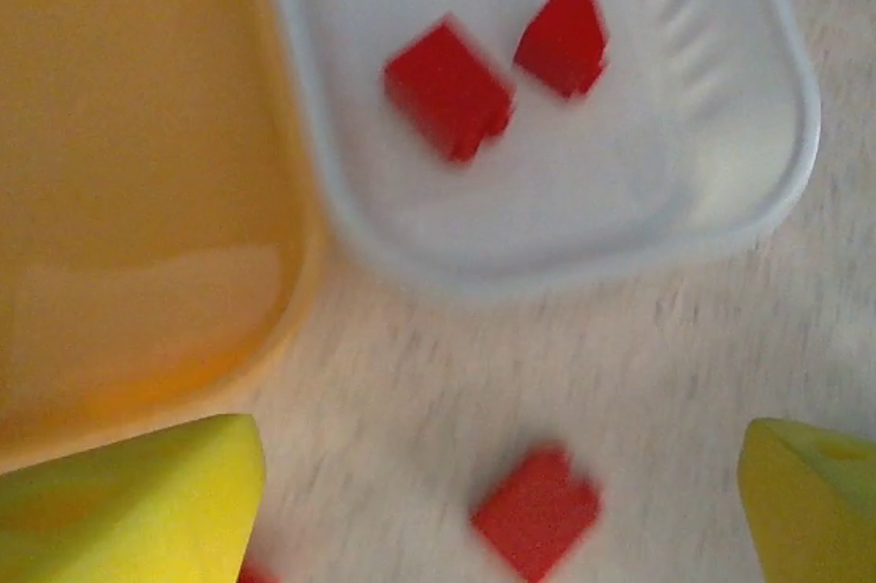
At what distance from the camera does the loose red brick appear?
approximately 21.2 cm

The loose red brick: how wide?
approximately 3.8 cm

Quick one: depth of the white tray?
approximately 21.8 cm

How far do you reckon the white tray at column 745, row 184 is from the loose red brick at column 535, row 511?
approximately 13.6 cm

